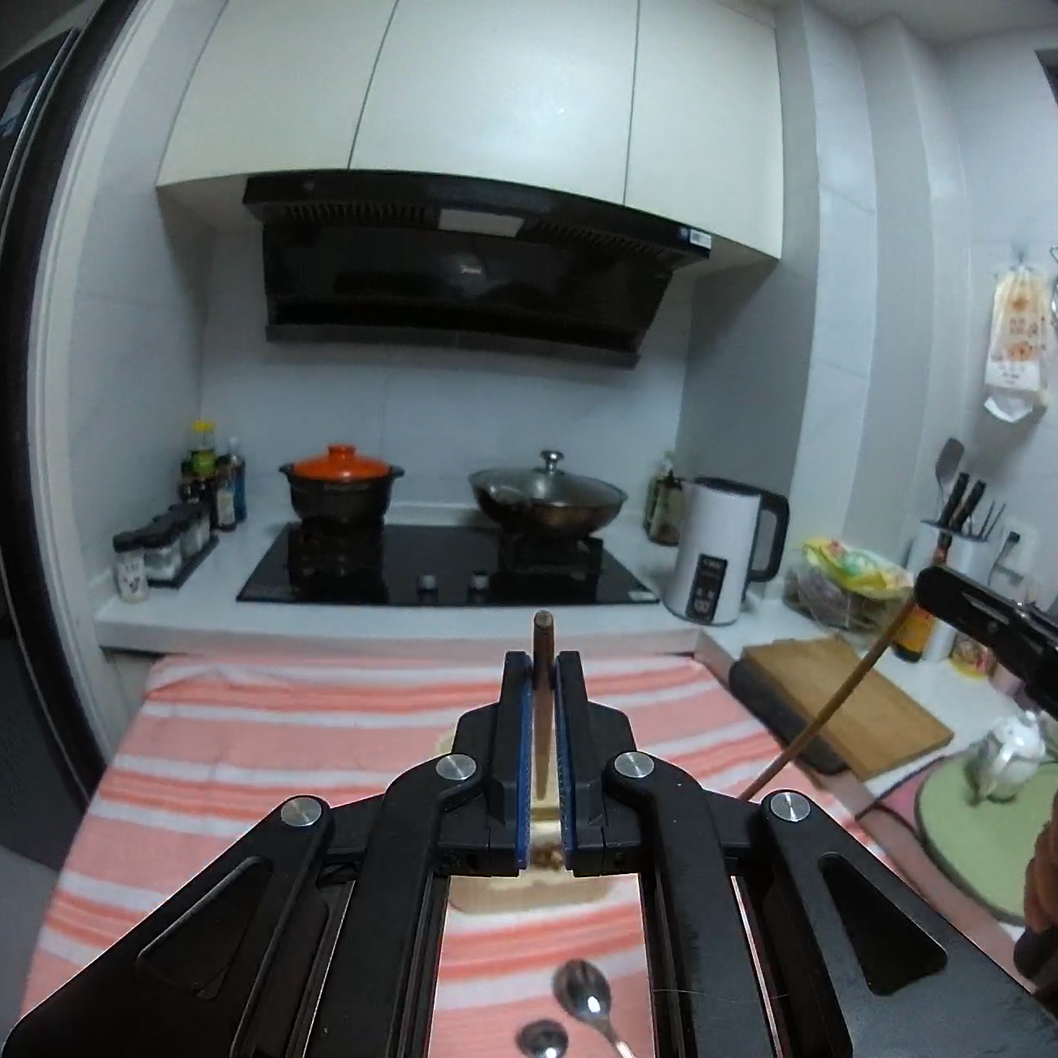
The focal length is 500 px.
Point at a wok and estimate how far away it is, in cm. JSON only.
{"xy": [544, 501], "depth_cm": 88.5}
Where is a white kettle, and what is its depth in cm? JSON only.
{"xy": [715, 570], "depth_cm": 81.8}
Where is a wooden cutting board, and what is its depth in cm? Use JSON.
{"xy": [878, 729], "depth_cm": 51.9}
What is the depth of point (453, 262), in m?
0.92
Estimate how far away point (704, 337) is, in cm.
120.3
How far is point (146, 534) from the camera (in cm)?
67.1
